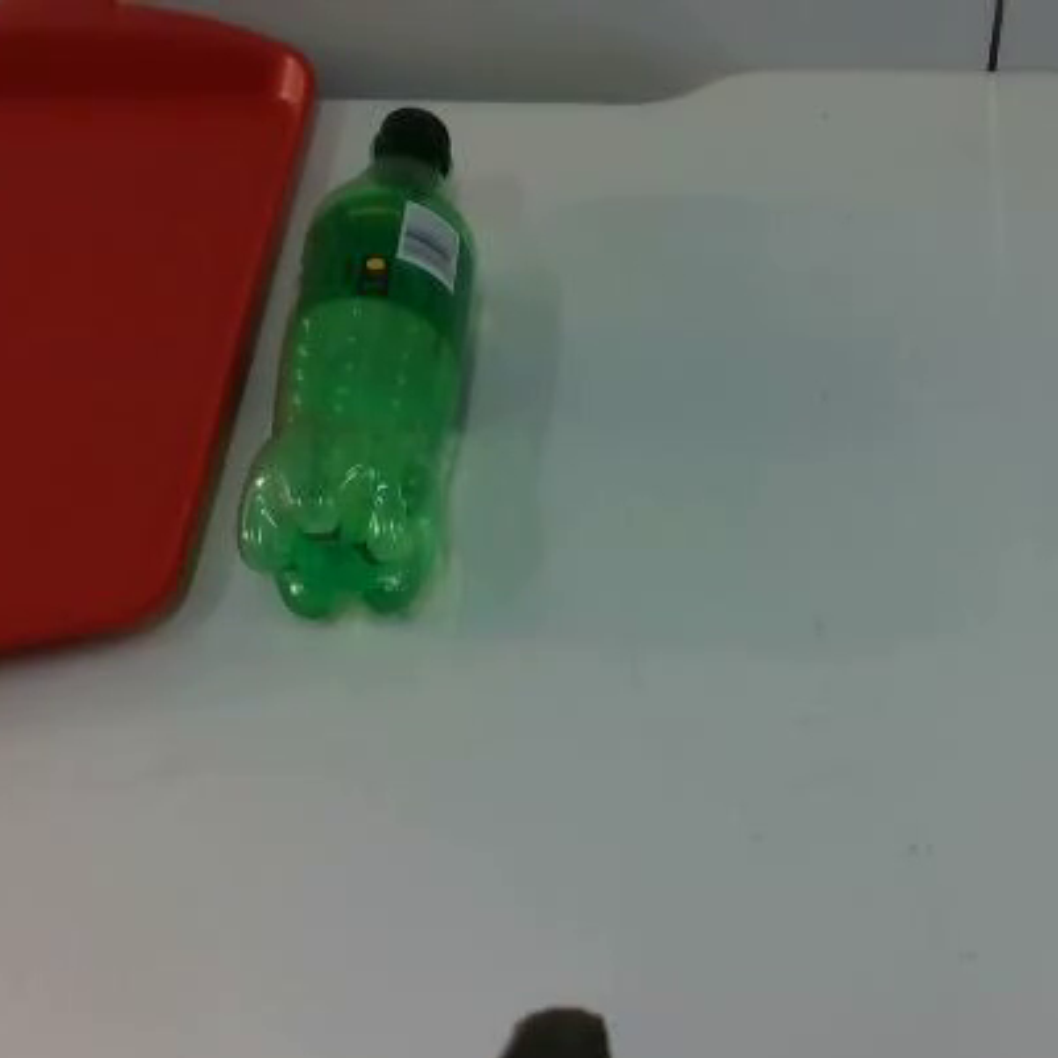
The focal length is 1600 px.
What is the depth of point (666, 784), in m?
0.469
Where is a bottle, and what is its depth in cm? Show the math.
Position in the image: (341, 521)
Edge pixels: (283, 352), (461, 376)
Apparent size = √((461 - 283)² + (376 - 352)²) = 180 px
Actual size ≈ 5.8 cm
Distance = focal length · actual size / apparent size = 1600 · 5.8 / 180 = 51.6 cm
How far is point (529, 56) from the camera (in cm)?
72.0
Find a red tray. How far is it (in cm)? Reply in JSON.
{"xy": [69, 170], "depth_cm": 68.0}
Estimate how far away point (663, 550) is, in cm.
53.1
